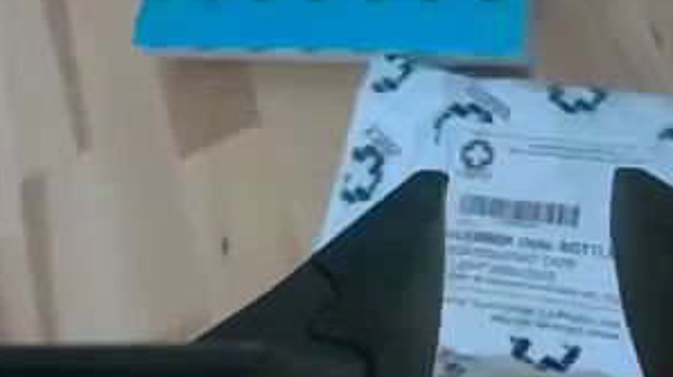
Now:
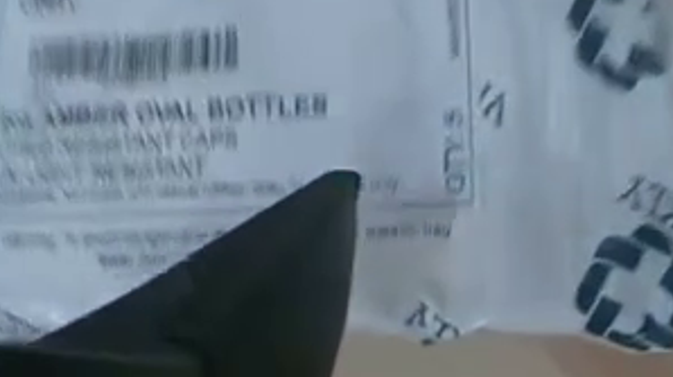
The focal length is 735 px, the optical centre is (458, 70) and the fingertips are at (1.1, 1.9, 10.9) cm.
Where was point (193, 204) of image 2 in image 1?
[547, 296]
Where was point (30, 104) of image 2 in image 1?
[458, 226]
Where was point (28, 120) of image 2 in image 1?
[457, 235]
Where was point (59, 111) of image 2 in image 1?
[475, 233]
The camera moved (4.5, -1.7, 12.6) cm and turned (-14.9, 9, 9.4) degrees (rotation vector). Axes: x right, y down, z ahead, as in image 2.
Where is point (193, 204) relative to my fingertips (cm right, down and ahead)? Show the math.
In image 1: (547, 296)
Lens distortion: small
Corrected for the turn = (547, 296) rotated by (14.9, -9, -9.4) degrees = (448, 90)
Shift in x = 448 - 193 = 255 px
Pixels from centre = 448 - 458 = -10 px
Depth = (focal length * move right - pixels from centre * move ahead) / shift = (735 * 4.5 - (-10) * 12.6) / 255 = (3307.5 - (-126)) / 255 = 3433.5 / 255 = 13.5 cm
Right of the camera = (x - centre x) * depth / focal length = (193 - 458) * 13.5 / 735 = -4.9 cm
Down from the camera = (y - centre y) * depth / focal length = (204 - 70) * 13.5 / 735 = 2.5 cm
From the fingertips = (right, down, depth) - fingertips = (-4.9, 2.5, 13.5) - (1.1, 1.9, 10.9) = (-6.0, 0.6, 2.6) cm
Between the fingers? no
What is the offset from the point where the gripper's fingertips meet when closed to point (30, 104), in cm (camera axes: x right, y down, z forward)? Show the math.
In image 1: (458, 226)
Lens distortion: small
Corrected for the turn = (458, 226) rotated by (14.9, -9, -9.4) degrees = (352, 41)
Shift in x = 352 - 30 = 322 px
Pixels from centre = 352 - 458 = -106 px
Depth = (focal length * move right - pixels from centre * move ahead) / shift = (735 * 4.5 - (-106) * 12.6) / 322 = (3307.5 - (-1335.6)) / 322 = 4643.1 / 322 = 14.4 cm
Right of the camera = (x - centre x) * depth / focal length = (30 - 458) * 14.4 / 735 = -8.4 cm
Down from the camera = (y - centre y) * depth / focal length = (104 - 70) * 14.4 / 735 = 0.7 cm
From the fingertips = (right, down, depth) - fingertips = (-8.4, 0.7, 14.4) - (1.1, 1.9, 10.9) = (-9.5, -1.2, 3.5) cm
Between the fingers? no
